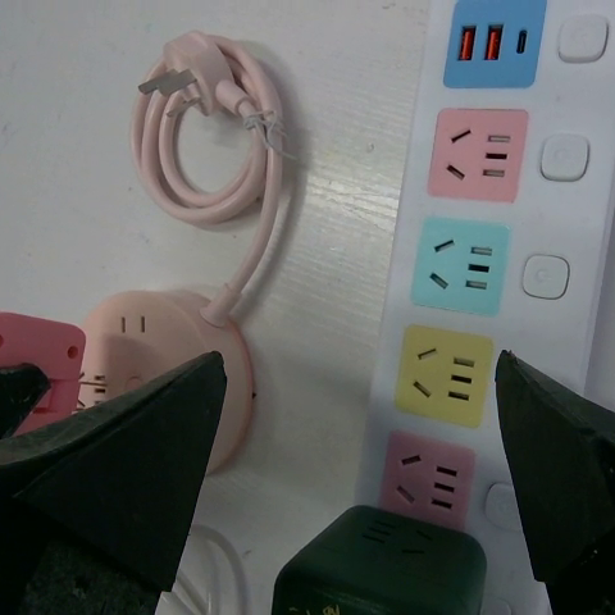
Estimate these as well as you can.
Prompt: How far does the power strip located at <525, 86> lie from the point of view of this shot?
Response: around 7.1 in

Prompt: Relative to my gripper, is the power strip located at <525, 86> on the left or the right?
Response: right

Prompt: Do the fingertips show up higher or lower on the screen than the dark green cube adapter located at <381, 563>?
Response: higher

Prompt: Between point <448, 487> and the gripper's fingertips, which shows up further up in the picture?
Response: the gripper's fingertips

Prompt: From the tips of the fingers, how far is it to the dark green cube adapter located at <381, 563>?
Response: around 2.4 in

